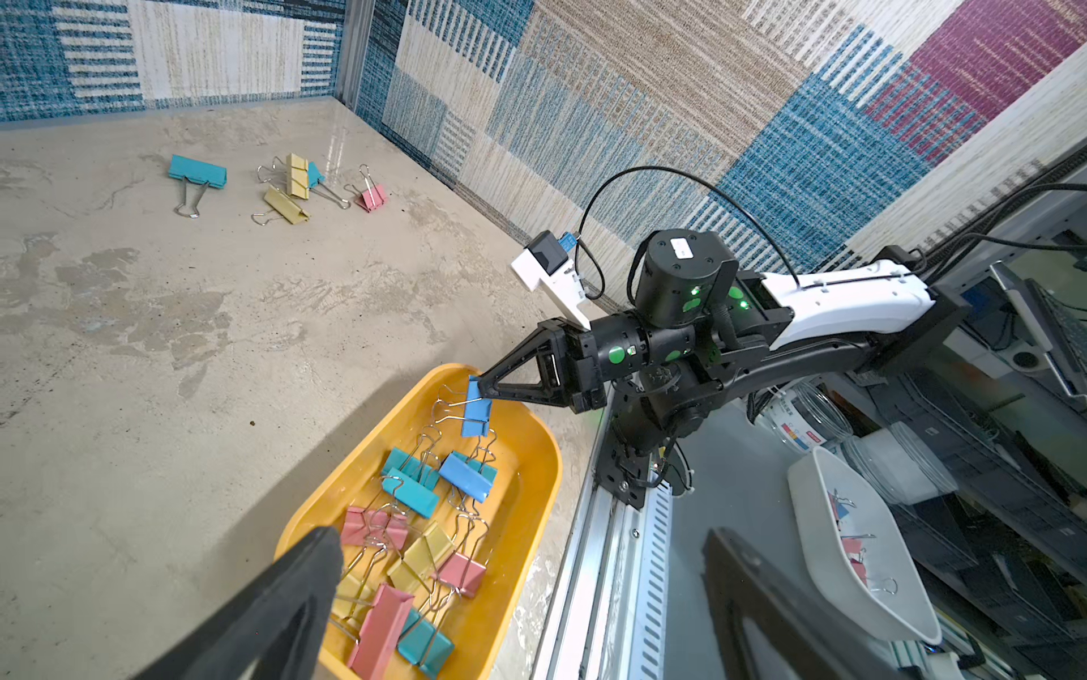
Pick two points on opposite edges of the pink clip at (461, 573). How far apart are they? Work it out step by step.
Actual span ≈ 3.5 cm
Edge pixels: (444, 564), (480, 584)
Span in the image = sqrt((480 - 444)^2 + (584 - 564)^2) = 41 px
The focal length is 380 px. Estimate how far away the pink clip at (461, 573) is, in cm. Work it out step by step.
Depth = focal length * actual span / span in the image = 380 * 3.5 / 41 = 32.4 cm
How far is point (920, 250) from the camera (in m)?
0.554
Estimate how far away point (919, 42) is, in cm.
46.1
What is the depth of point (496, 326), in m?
0.561
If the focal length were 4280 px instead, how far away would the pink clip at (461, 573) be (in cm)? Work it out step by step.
Depth = focal length * actual span / span in the image = 4280 * 3.5 / 41 = 365.4 cm
